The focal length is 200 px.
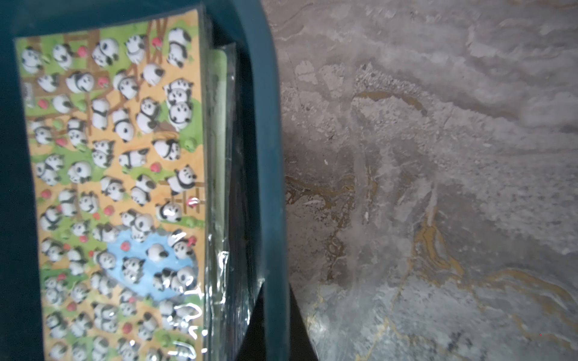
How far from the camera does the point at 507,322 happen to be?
0.343 feet

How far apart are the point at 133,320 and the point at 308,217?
0.334 ft

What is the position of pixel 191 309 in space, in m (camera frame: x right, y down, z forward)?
(-0.037, 0.052, 0.086)

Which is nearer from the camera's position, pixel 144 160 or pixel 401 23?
pixel 144 160

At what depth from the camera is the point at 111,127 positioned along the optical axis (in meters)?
0.09

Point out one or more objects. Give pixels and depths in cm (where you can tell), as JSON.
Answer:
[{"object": "panda sheet", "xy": [109, 171], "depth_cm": 9.0}, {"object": "box", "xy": [268, 125]}]

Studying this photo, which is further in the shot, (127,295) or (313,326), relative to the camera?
(313,326)

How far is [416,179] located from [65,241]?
18.6 centimetres

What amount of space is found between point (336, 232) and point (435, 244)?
0.175ft

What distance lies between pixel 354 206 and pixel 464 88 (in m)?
0.09

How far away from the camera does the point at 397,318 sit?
0.381 feet

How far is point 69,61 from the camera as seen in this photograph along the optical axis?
8.9 cm

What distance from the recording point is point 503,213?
0.10m

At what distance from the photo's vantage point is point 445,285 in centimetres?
11.1

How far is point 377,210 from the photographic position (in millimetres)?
120

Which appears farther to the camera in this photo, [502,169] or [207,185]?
[502,169]

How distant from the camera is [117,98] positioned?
0.09 m

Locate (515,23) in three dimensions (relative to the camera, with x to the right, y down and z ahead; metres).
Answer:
(0.124, -0.075, 0.105)
